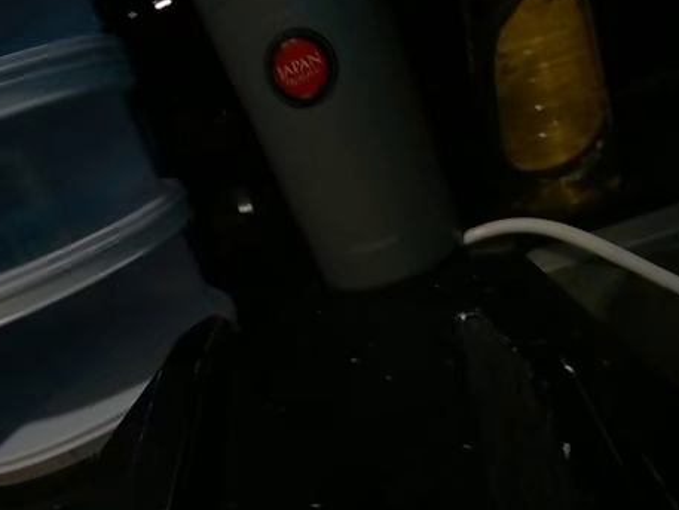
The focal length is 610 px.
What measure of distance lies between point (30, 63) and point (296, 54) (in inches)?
6.04

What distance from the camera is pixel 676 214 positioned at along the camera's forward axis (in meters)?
0.438

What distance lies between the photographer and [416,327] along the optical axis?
1.186ft

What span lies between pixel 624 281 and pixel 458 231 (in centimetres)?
11.3

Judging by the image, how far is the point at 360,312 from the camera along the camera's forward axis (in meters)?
0.402

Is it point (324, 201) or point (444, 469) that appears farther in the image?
point (324, 201)

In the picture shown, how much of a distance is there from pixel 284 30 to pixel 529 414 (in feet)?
1.085

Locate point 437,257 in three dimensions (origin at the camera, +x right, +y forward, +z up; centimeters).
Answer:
(6.8, 43.0, -0.2)

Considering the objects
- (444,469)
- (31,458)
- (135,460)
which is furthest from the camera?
(31,458)

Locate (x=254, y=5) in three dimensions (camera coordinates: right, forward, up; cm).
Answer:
(-5.1, 36.5, 15.2)

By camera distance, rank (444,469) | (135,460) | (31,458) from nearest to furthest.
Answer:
(135,460) < (444,469) < (31,458)

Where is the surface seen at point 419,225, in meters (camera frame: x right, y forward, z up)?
(0.054, 0.419, 0.021)

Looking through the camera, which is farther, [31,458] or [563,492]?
[31,458]

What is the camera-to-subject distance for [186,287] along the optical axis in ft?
1.584

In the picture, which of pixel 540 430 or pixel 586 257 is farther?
pixel 586 257

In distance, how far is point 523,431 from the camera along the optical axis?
0.083m

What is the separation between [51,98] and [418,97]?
23.1cm

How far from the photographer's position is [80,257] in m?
0.335

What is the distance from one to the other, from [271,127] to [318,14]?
0.254ft

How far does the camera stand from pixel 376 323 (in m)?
0.382

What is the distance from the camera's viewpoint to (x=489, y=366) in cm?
9.7

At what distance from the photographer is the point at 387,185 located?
15.88 inches

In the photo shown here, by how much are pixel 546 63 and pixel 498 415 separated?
16.15 inches
